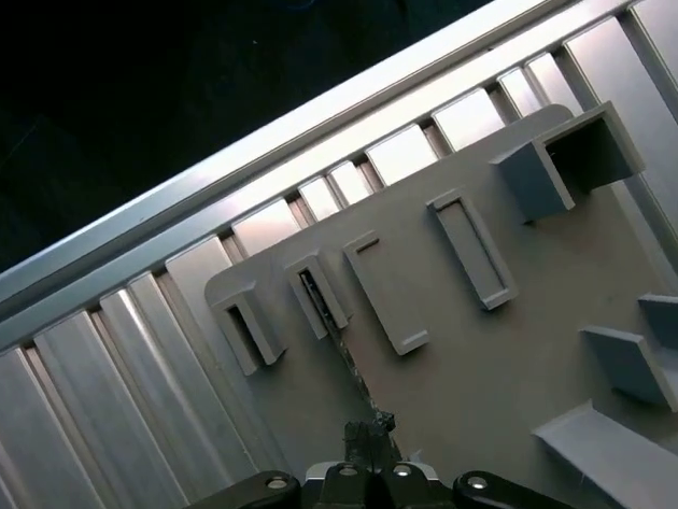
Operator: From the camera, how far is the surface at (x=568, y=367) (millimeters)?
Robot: 211
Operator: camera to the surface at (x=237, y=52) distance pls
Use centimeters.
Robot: 108.2
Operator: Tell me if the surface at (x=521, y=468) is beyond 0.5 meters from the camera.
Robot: No.
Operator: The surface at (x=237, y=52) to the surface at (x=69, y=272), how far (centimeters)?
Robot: 101.6
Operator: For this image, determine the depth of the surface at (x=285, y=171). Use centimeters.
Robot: 22.2
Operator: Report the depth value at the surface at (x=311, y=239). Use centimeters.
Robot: 21.4
